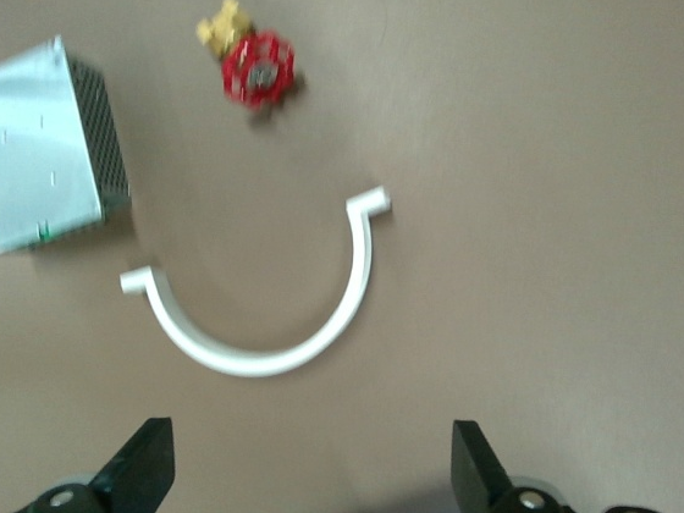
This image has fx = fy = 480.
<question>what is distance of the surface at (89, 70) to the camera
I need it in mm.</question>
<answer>around 358 millimeters</answer>
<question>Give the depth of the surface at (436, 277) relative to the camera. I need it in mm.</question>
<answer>around 314 millimeters</answer>
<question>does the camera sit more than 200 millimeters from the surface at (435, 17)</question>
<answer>yes</answer>
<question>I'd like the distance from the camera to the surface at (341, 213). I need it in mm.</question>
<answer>around 329 millimeters</answer>
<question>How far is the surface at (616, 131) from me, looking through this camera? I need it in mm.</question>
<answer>around 293 millimeters</answer>
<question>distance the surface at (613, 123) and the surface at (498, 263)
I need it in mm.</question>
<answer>around 110 millimeters</answer>
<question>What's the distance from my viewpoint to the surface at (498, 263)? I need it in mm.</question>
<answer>around 306 millimeters</answer>
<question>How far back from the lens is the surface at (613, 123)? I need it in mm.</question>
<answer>around 294 millimeters</answer>
